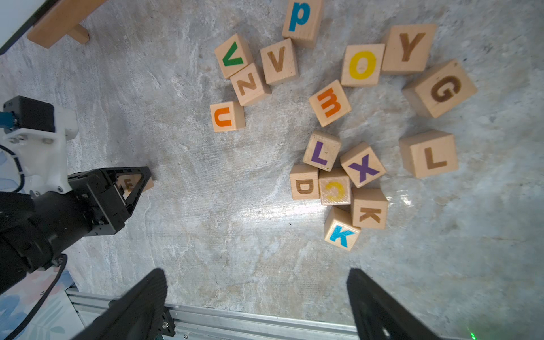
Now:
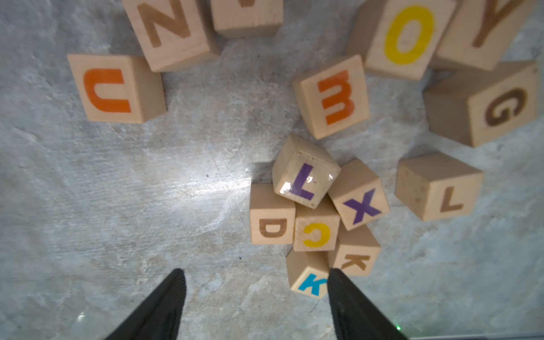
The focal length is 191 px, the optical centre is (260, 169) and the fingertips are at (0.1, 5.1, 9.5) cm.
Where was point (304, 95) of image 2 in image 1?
[311, 104]
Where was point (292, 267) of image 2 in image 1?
[326, 226]
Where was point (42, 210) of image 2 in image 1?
[183, 188]
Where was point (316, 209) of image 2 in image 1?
[331, 171]
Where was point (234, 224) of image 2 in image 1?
[284, 195]
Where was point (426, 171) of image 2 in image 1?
[412, 141]
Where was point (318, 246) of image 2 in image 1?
[338, 200]
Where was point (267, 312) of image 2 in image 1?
[316, 280]
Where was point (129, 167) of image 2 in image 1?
[226, 160]
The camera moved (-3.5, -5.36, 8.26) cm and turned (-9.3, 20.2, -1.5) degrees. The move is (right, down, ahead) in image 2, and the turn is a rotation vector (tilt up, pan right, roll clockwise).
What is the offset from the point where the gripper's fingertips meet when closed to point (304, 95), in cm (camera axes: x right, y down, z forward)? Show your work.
In image 1: (311, 104)
Lens distortion: small
Without the rotation = (311, 104) rotated by (9.3, -20.2, 1.5) degrees = (246, 70)
Shift in x = 246 - 304 = -58 px
Pixels from centre = 246 - 260 = -14 px
Depth = (focal length * move right - pixels from centre * move ahead) / shift = (191 * (-3.5) - (-14) * 8.26) / (-58) = (-668.5 - (-115.64)) / (-58) = -552.86 / (-58) = 9.5 cm
Right of the camera ~ 2.2 cm
Down from the camera ~ -3.5 cm
Offset = (right, down, depth) - fingertips = (2.2, -3.5, 9.5) - (0.1, 5.1, 9.5) = (2.1, -8.6, 0.0) cm
Would the fingertips close on that exact spot? no
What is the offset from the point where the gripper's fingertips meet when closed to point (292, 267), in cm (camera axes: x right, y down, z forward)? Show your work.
In image 1: (326, 226)
Lens distortion: small
Without the rotation = (326, 226) rotated by (9.3, -20.2, 1.5) degrees = (254, 192)
Shift in y = 192 - 267 = -75 px
Pixels from centre = 192 - 169 = 23 px
Depth = (focal length * move down - pixels from centre * move ahead) / shift = (191 * (-5.36) - 23 * 8.26) / (-75) = (-1023.76 - 189.98) / (-75) = -1213.74 / (-75) = 16.2 cm
Right of the camera ~ 2.7 cm
Down from the camera ~ 7.7 cm
Offset = (right, down, depth) - fingertips = (2.7, 7.7, 16.2) - (0.1, 5.1, 9.5) = (2.6, 2.6, 6.7) cm
Would the fingertips close on that exact spot? no
